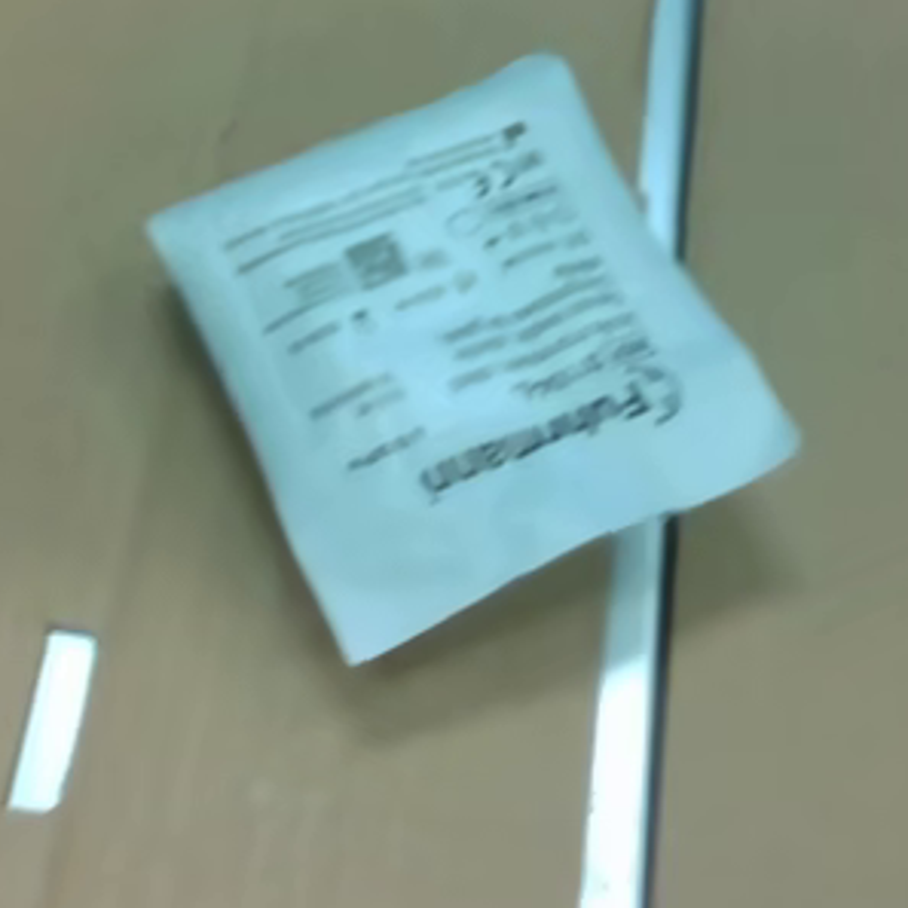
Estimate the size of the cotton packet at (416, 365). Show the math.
True span ≈ 7.0 cm
Edges: (251, 443), (664, 251)
Apparent span = √((664 - 251)² + (443 - 251)²) = 455 px
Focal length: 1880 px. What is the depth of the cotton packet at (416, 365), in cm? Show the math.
Depth = focal length × true span / apparent span = 1880 × 7.0 / 455 = 28.9 cm
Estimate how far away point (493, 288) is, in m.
0.287
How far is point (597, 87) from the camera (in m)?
0.338
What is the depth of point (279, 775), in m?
0.277
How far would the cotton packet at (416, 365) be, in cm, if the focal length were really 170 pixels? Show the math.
Depth = focal length × true span / apparent span = 170 × 7.0 / 455 = 2.6 cm
